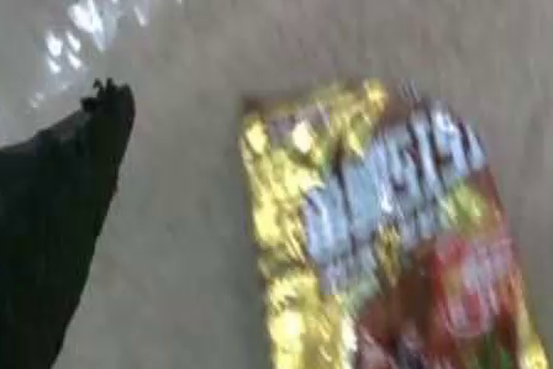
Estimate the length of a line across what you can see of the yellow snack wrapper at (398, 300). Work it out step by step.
Actual size ≈ 6.6 cm
Opposite edges: (267, 326), (520, 277)
Size in pixels = √((520 − 267)² + (326 − 277)²) = 258 px
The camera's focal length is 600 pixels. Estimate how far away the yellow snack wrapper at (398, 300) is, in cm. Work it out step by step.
Depth = focal length × actual size ÷ size in pixels = 600 × 6.6 ÷ 258 = 15.3 cm
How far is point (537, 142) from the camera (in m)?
0.176
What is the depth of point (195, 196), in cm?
17.5
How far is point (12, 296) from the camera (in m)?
0.080
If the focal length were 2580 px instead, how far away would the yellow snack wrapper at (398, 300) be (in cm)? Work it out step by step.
Depth = focal length × actual size ÷ size in pixels = 2580 × 6.6 ÷ 258 = 66.0 cm
